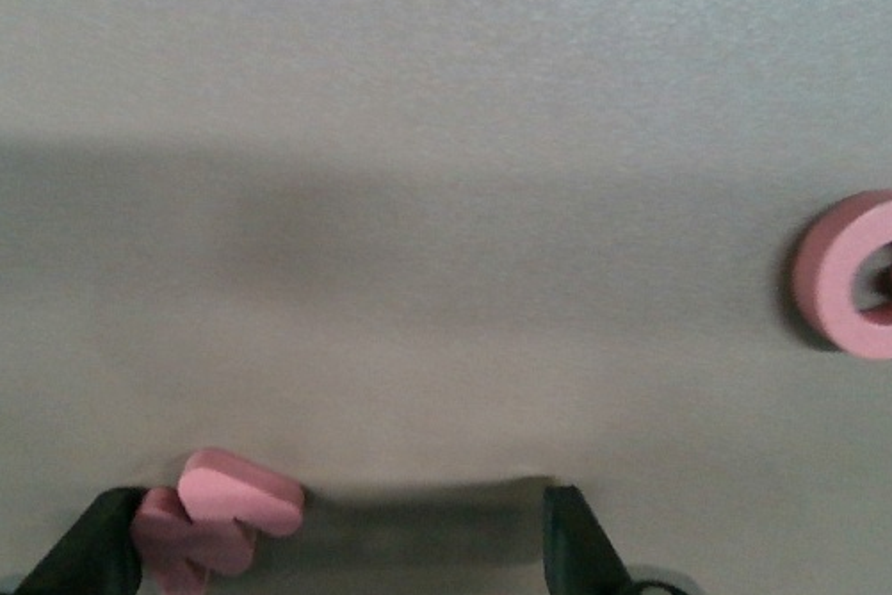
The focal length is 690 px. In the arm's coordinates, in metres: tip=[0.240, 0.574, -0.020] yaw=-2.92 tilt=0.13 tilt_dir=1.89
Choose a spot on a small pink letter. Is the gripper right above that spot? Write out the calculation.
Small pink letter: pixel (212, 524)
Where the gripper would land: (343, 497)
Offset right in the image ≈ -0.024 m
Offset up in the image ≈ 0.011 m (measured parallel to the ground, though from here the point appears below the landing spot)
Image right, in the arm's axes = (cos(yaw), sin(yaw)) = (cos(-2.92), sin(-2.92)) = (-0.976, -0.220)
Image up, in the arm's axes = (-sin(yaw), cos(yaw)) = (0.220, -0.976)
Move = offset right · image right + offset up · image up = -0.024 · (-0.976, -0.220) + 0.011 · (0.220, -0.976) = (0.026, -0.005) m
Goal = tip + move = (0.240, 0.574) + (0.026, -0.005) = (0.266, 0.569) m
Length of the move = √(0.026² + (-0.005)²) = 0.026 m
Lined up (within 0.02 m)? 0.026 ≥ 0.02, so no
